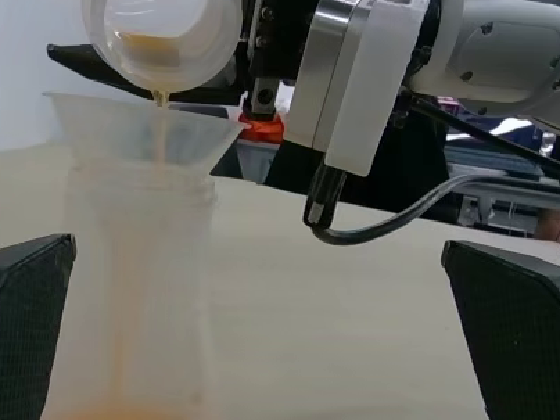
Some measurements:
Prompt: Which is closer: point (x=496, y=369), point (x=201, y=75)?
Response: point (x=496, y=369)

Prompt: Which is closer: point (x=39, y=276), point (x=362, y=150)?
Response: point (x=39, y=276)

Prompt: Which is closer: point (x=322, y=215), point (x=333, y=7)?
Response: point (x=333, y=7)

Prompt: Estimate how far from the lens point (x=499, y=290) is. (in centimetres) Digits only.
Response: 8.7

